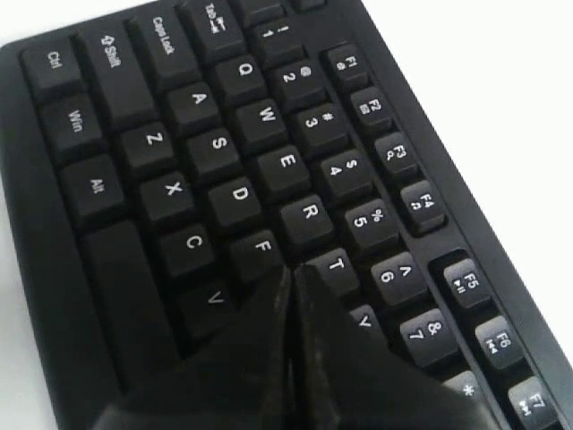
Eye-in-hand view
Check the distance from my fingertips to the keyboard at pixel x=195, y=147. 6cm
